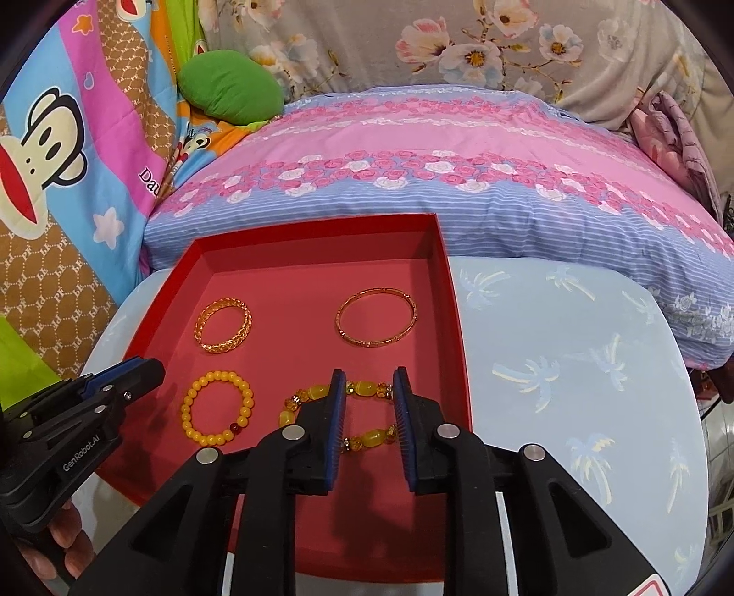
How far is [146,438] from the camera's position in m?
0.161

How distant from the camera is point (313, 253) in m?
0.257

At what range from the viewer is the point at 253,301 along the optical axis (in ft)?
0.802

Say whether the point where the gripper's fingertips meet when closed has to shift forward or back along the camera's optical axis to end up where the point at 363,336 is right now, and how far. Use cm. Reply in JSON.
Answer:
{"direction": "forward", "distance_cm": 7.8}

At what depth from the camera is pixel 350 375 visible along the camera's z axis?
188 mm

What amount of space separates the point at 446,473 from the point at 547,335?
167mm

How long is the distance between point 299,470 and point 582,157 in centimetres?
60.9

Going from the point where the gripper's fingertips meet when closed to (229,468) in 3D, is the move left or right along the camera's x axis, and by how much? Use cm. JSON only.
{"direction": "left", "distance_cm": 4.2}

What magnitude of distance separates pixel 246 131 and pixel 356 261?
23.32 inches

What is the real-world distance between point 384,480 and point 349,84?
107.3cm

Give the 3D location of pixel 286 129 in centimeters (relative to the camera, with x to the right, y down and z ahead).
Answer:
(-19.1, -41.9, 54.9)

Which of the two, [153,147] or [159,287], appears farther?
[153,147]

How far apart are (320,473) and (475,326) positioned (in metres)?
0.165

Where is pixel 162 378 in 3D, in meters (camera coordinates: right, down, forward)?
(-0.131, 0.045, 0.142)

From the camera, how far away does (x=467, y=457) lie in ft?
0.213

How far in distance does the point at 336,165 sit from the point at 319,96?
0.701 m

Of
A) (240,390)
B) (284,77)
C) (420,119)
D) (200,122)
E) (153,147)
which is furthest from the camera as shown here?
(284,77)

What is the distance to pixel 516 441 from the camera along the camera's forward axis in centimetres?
14.1

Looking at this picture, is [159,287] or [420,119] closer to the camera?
[159,287]

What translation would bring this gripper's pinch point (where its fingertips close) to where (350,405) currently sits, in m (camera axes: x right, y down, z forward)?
(-0.013, 0.025, 0.044)

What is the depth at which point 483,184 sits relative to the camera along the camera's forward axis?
10.77 inches

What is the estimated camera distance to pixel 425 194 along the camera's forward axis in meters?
0.271

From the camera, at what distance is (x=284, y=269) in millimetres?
267

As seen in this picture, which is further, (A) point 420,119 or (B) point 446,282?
(A) point 420,119

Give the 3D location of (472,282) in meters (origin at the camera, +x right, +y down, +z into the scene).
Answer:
(0.087, -0.022, 0.228)

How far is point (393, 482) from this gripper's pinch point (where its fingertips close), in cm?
6.3

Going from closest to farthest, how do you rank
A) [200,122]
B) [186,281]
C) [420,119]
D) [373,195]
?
1. [186,281]
2. [373,195]
3. [420,119]
4. [200,122]
